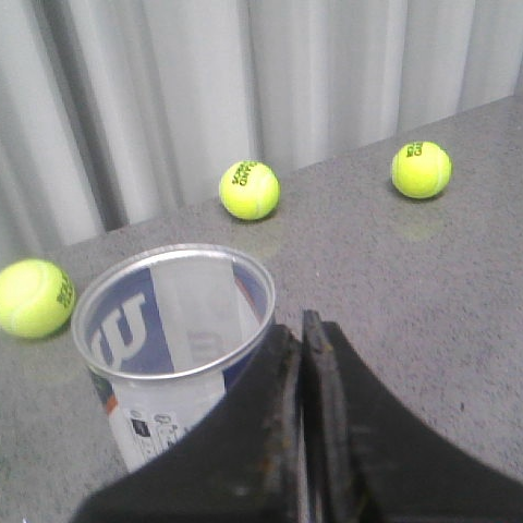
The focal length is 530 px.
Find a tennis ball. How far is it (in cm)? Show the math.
Position in the image: (31, 293)
Edge pixels: (14, 264), (50, 334)
Size in pixels = √((50 − 14)² + (334 − 264)²) = 79 px
Physical size ≈ 6.7 cm
Depth = focal length × physical size ÷ size in pixels = 530 × 6.7 ÷ 79 = 44.9 cm
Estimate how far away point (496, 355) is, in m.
0.438
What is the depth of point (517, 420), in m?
0.389
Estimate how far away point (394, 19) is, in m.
0.707
